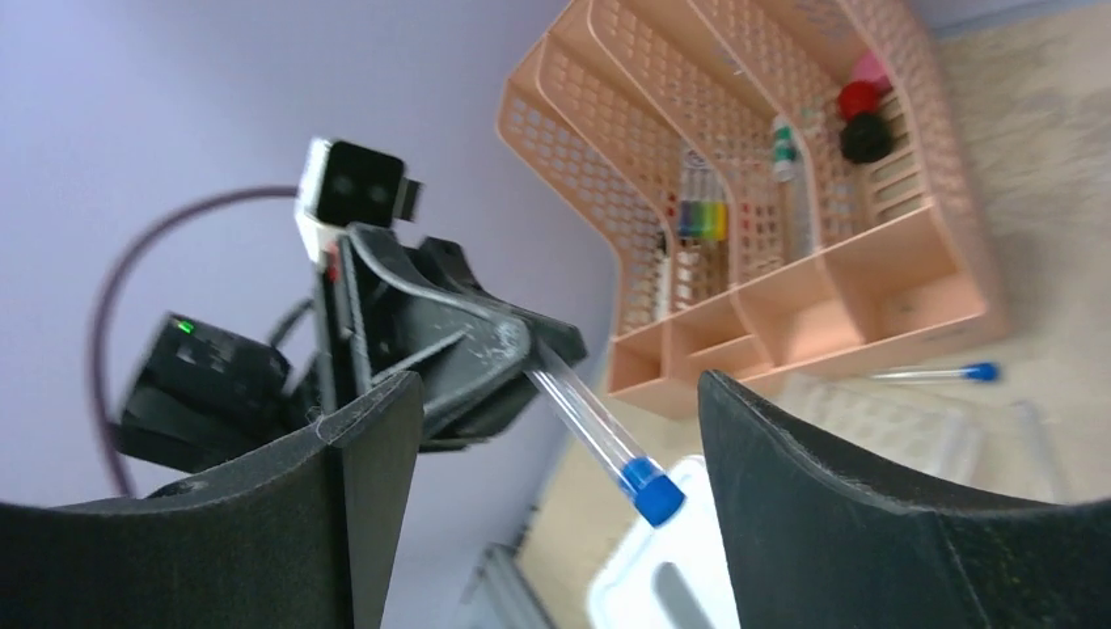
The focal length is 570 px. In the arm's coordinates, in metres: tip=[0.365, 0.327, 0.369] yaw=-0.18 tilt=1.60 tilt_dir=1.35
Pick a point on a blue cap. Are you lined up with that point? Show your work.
Blue cap: at (651, 490)
Where the gripper would land if lowered straight down: (1101, 602)
Gap right in the image: about -0.005 m
Gap up in the image: about -0.019 m (measured parallel to the ground, though from here the point appears above the landing spot)
Image right, in the arm's axes = (cos(yaw), sin(yaw)) = (cos(-0.18), sin(-0.18)) = (0.984, -0.179)
Image up, in the arm's axes = (-sin(yaw), cos(yaw)) = (0.179, 0.984)
Move = gap right * image right + gap up * image up = -0.005 * (0.984, -0.179) + (-0.019) * (0.179, 0.984) = (-0.008, -0.018) m
Target = tip + move = (0.365, 0.327) + (-0.008, -0.018) = (0.357, 0.309) m
Distance to move = sqrt((-0.008)^2 + (-0.018)^2) = 0.01970 m
Lined up (within 0.02 m)? 0.01970 < 0.02, so yes
